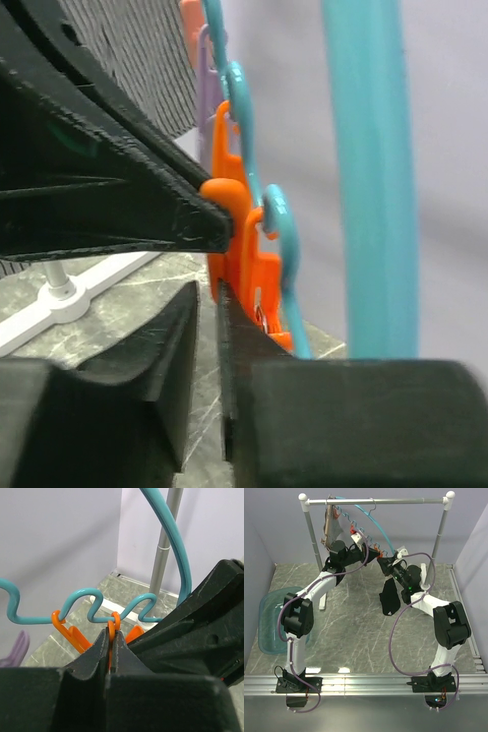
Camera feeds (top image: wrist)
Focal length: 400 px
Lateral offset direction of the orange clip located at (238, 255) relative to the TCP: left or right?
Right, I think.

